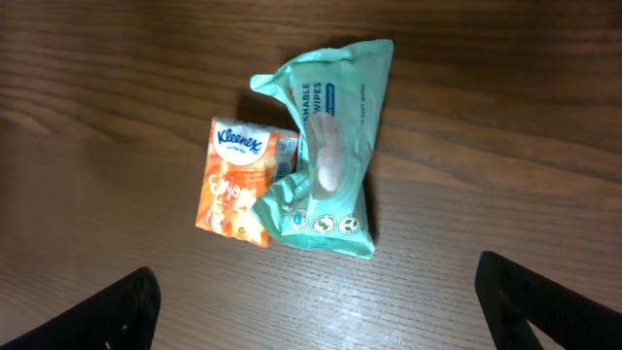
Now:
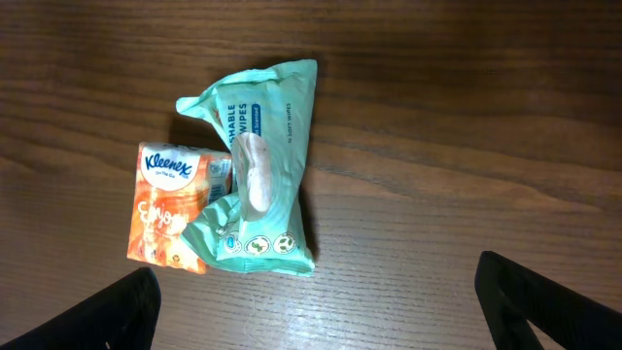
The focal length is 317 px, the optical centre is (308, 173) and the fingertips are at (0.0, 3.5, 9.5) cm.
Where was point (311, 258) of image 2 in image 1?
[372, 241]
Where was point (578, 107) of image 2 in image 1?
out of view
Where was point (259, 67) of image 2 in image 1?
[334, 46]
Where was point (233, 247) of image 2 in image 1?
[300, 224]
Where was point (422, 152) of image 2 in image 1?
[498, 141]
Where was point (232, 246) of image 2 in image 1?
[299, 223]
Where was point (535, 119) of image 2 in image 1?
out of view
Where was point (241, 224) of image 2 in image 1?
[310, 202]
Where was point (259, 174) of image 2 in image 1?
[329, 154]
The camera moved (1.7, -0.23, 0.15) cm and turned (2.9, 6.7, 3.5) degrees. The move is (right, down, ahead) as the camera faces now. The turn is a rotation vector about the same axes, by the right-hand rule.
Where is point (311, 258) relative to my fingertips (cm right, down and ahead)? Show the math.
In image 1: (372, 241)
Lens distortion: small
Without the rotation = (372, 241) rotated by (-2.9, -6.7, -3.5) degrees = (339, 254)
Shift in x = 339 - 311 = 28 px
Pixels from centre = 339 - 308 = 31 px
Depth = (focal length · move right - pixels from centre · move ahead) / shift = (317 · 1.7 - 31 · 0.15) / 28 = (538.9 - 4.65) / 28 = 534.25 / 28 = 19.1 cm
Right of the camera = (x - centre x) · depth / focal length = (311 - 308) · 19.1 / 317 = 0.2 cm
Down from the camera = (y - centre y) · depth / focal length = (258 - 173) · 19.1 / 317 = 5.1 cm
Offset = (right, down, depth) - fingertips = (0.2, 5.1, 19.1) - (0.0, 3.5, 9.5) = (0.2, 1.6, 9.6) cm
Between the fingers? no
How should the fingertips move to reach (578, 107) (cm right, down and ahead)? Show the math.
In image 1: out of view, so can't triangulate
Estimated depth ≈ 17.3 cm
Right of the camera ≈ 15.0 cm
Down from the camera ≈ -3.7 cm
Offset = (right, down, depth) - fingertips = (15.0, -3.7, 17.3) - (0.0, 3.5, 9.5) = (15.0, -7.2, 7.8) cm
Between the fingers? no
